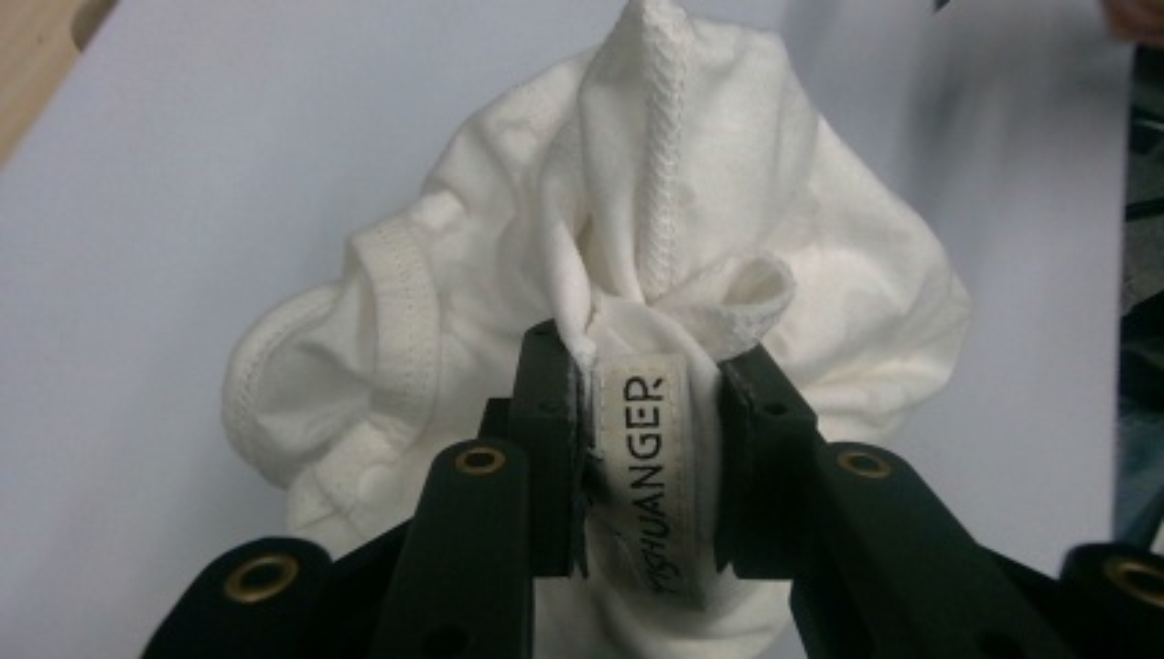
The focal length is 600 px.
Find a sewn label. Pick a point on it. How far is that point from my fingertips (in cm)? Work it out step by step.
Where the fingertips would meet: pixel (636, 363), depth ≈ 11.2 cm
Sewn label: pixel (660, 556), depth ≈ 9.3 cm
Forward = object depth - fingertip depth = 9.3 - 11.2 = -1.9 cm
Right of the fingertips ≈ 0.2 cm
Down from the fingertips ≈ 2.9 cm
Straight-line distance = √(forward² + right² + down²) = √((-1.9)² + 0.2² + 2.9²) = 3.5 cm
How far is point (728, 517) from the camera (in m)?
0.085
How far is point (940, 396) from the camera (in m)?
0.258
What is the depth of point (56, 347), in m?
0.235
